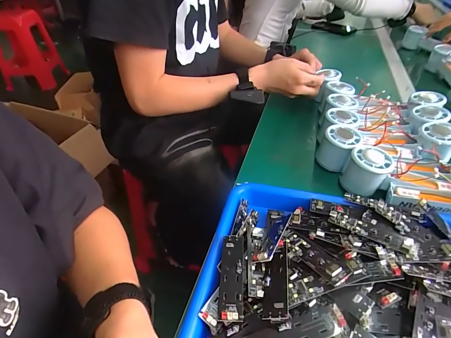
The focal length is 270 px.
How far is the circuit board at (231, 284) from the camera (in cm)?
29.1
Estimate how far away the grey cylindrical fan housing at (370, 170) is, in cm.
40.3
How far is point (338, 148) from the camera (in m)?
0.421
